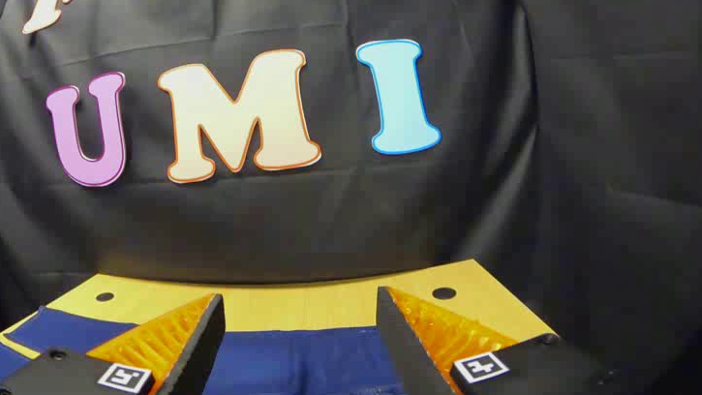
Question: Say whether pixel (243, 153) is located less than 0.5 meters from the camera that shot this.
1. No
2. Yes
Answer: 1

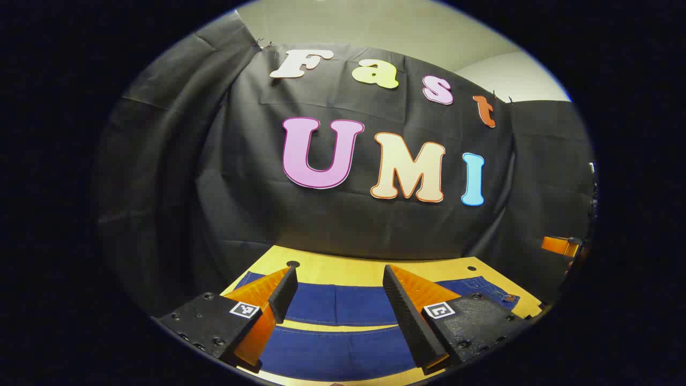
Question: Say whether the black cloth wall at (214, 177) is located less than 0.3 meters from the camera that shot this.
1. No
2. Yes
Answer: 1

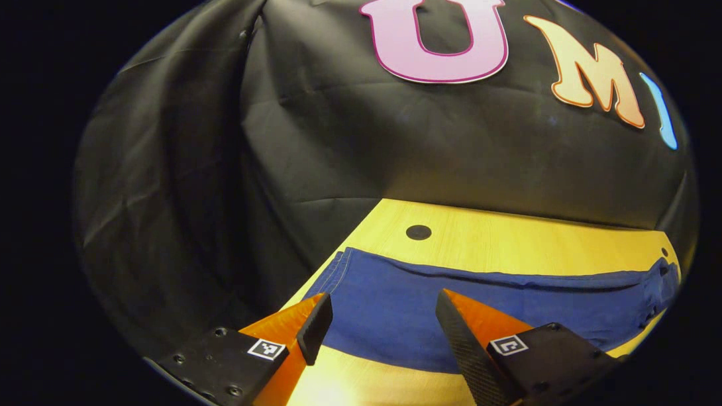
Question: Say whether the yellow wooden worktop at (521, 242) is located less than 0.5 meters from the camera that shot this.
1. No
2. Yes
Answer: 2

